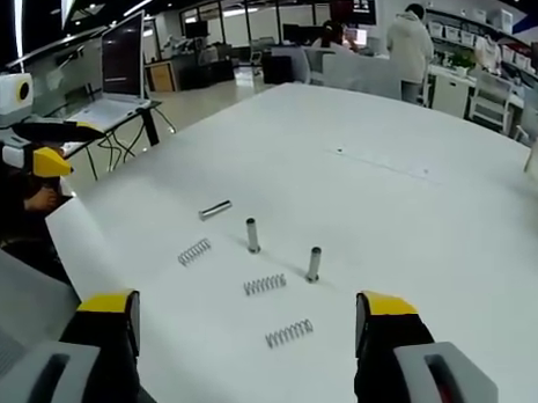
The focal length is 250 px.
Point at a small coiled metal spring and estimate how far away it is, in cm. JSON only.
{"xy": [201, 247], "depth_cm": 35.9}
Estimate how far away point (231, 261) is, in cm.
33.2
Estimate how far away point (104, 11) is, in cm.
387.0
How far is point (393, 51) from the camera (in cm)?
174.4
